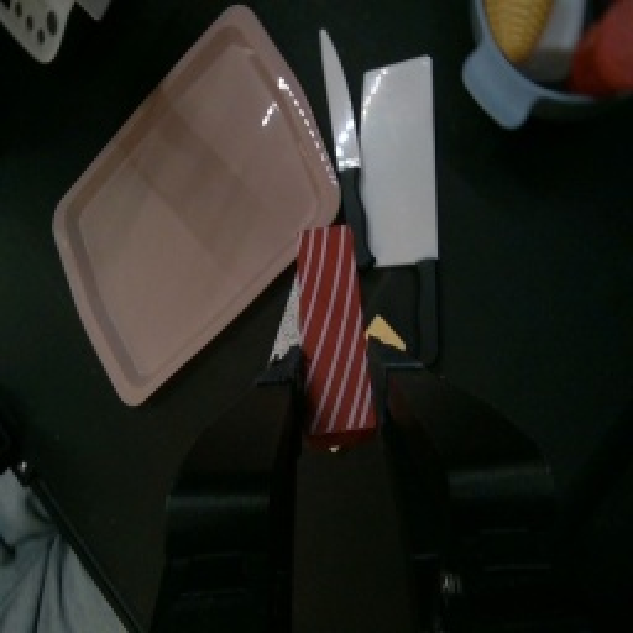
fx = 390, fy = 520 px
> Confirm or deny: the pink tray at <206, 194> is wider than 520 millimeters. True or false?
false
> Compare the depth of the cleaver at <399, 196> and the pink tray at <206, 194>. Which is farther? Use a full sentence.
Of the two, the cleaver at <399, 196> and the pink tray at <206, 194>, the farther is the pink tray.
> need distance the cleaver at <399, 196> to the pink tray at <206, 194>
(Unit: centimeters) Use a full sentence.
Measured in 3D, the distance from the cleaver at <399, 196> to the pink tray at <206, 194> is 14.5 centimeters.
